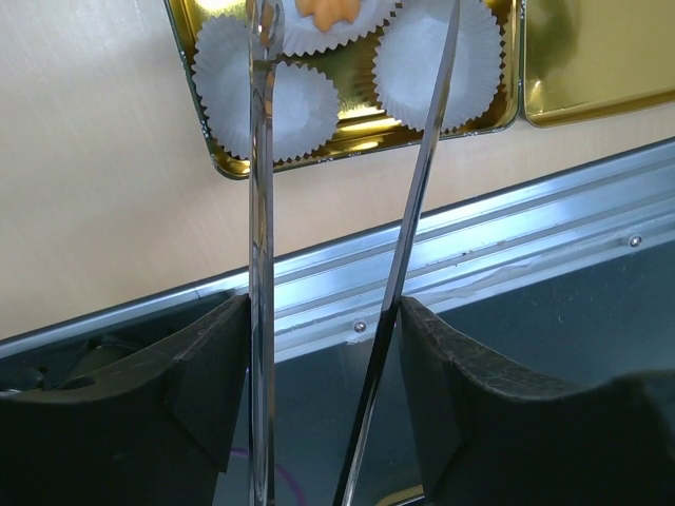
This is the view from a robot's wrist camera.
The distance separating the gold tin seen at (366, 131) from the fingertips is 13.2 cm.
